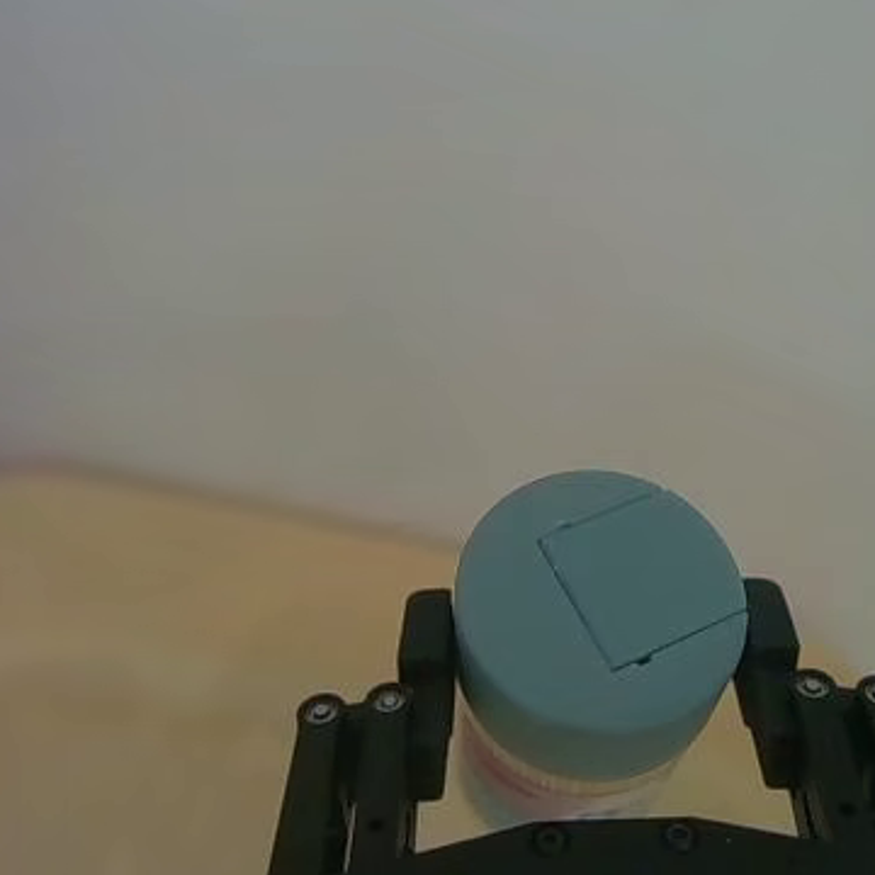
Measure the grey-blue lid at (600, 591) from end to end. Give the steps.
Actual span ≈ 5.0 cm
Opposite edges: (600, 472), (600, 778)
Apparent span = 778 − 472 = 306 px
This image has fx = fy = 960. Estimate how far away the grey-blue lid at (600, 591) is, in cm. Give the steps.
Distance = focal length × actual span / apparent span = 960 × 5.0 / 306 = 15.7 cm
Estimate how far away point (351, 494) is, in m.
0.34
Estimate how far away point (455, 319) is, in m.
0.30
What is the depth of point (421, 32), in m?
0.25
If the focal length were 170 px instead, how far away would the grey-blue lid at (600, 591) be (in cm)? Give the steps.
Distance = focal length × actual span / apparent span = 170 × 5.0 / 306 = 2.8 cm
